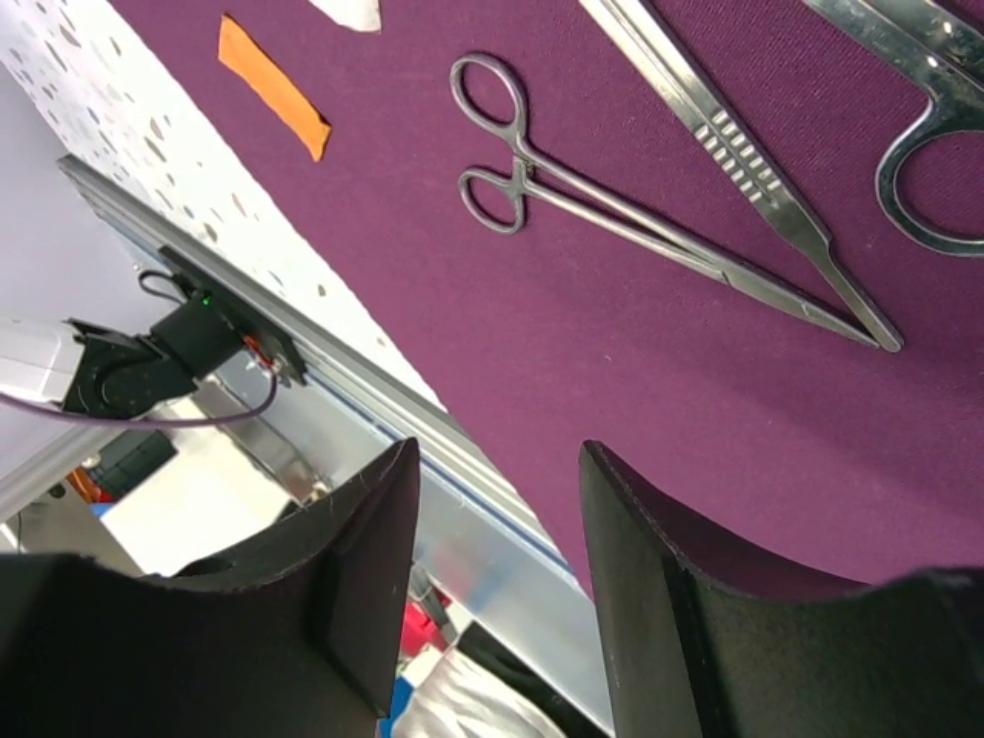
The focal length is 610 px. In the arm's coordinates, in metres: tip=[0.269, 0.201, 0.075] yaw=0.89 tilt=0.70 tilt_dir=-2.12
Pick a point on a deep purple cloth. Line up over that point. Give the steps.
Deep purple cloth: at (832, 449)
Where the gripper would land: (643, 297)
Gap right in the image: about 0.066 m
Gap up in the image: about -0.016 m
Image right, in the arm's axes = (cos(yaw), sin(yaw)) = (cos(0.89), sin(0.89)) = (0.629, 0.777)
Image up, in the arm's axes = (-sin(yaw), cos(yaw)) = (-0.777, 0.629)
Move = gap right * image right + gap up * image up = 0.066 * (0.629, 0.777) + (-0.016) * (-0.777, 0.629) = (0.054, 0.041) m
Target = tip + move = (0.269, 0.201) + (0.054, 0.041) = (0.323, 0.242) m
Length of the move = sqrt(0.054^2 + 0.041^2) = 0.068 m
Lined up to begin with (within 0.02 m)? 0.068 >= 0.02, so no
